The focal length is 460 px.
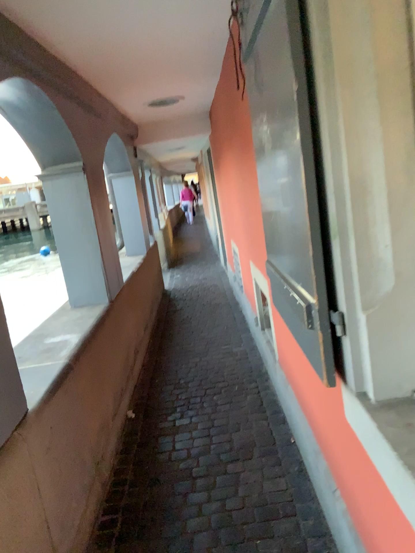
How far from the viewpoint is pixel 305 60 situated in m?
1.06

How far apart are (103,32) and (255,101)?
3.31ft

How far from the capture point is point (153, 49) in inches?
101

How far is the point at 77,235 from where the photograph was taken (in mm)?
3078

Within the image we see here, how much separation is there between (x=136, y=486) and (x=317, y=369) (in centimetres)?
140

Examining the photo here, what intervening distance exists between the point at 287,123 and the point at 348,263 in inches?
16.2

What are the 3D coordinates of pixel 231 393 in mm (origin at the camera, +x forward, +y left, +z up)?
(3094, -167, -826)

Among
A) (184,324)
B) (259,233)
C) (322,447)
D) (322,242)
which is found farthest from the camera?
(184,324)

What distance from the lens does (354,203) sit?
1.06m

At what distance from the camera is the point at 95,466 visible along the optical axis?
2.23 meters

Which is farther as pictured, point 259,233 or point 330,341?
point 259,233

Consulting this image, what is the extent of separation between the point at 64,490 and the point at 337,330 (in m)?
1.26

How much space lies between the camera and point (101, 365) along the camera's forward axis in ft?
8.71

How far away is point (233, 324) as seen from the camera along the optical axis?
4.36 meters

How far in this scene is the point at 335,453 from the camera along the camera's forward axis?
1511 millimetres

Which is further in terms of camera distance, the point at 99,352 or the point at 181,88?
the point at 181,88

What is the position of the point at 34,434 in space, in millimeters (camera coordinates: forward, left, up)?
(1604, 600, -572)

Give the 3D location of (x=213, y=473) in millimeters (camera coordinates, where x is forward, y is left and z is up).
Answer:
(2273, -37, -1002)

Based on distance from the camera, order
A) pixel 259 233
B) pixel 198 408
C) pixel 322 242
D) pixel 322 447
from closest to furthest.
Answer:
pixel 322 242 < pixel 322 447 < pixel 198 408 < pixel 259 233

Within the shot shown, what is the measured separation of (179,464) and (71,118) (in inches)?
81.5

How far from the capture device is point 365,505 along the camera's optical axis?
1.26 metres

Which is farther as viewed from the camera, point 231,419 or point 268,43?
point 231,419

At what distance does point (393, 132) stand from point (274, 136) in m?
0.42
